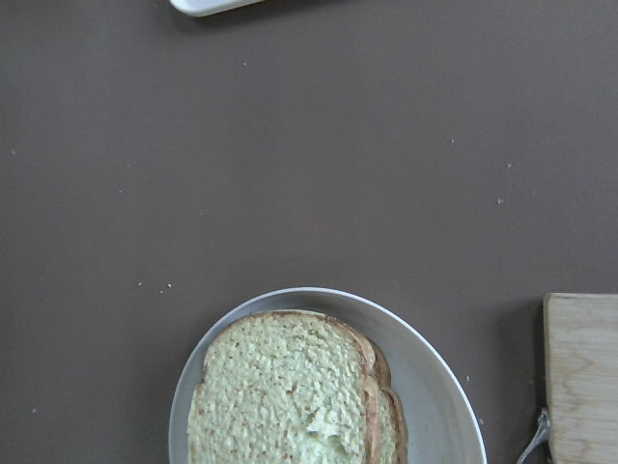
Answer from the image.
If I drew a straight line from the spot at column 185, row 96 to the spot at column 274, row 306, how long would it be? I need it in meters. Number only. 0.185
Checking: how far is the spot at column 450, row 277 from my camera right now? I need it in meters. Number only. 0.275
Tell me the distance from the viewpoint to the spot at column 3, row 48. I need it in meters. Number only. 0.442
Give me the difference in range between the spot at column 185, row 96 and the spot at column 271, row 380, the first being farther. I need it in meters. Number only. 0.101
